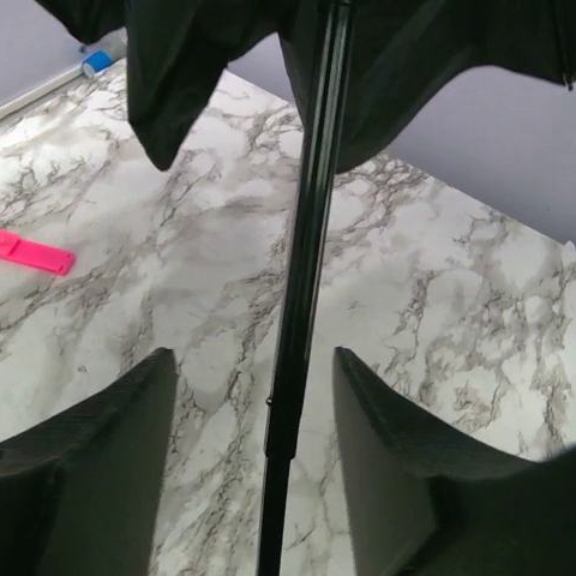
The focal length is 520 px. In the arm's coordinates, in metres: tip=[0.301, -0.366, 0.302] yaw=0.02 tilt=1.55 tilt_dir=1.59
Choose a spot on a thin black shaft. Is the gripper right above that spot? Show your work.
Thin black shaft: at (324, 117)
Going straight down, the gripper lands at: (207, 566)
Error right in the picture ~ 0.009 m
Error up in the picture ~ 0.027 m
Picture right, in the arm's axes = (cos(yaw), sin(yaw)) = (cos(0.02), sin(0.02)) = (1.000, 0.020)
Picture up, in the arm's axes = (-sin(yaw), cos(yaw)) = (-0.020, 1.000)
Move = error right * picture right + error up * picture up = 0.009 * (1.000, 0.020) + 0.027 * (-0.020, 1.000) = (0.008, 0.027) m
Goal = tip + move = (0.301, -0.366) + (0.008, 0.027) = (0.309, -0.339) m
Distance to move = sqrt(0.008**2 + 0.027**2) = 0.028 m
Lined up (within 0.02 m)? 0.028 >= 0.02, so no
